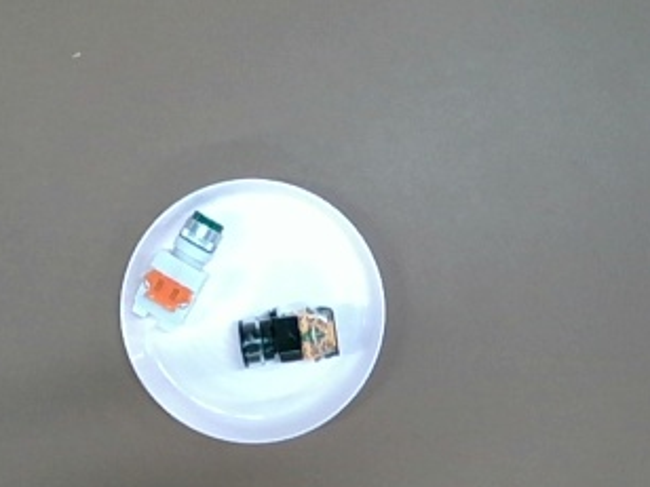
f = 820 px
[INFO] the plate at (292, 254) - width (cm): 18.4
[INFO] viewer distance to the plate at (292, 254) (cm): 57.8
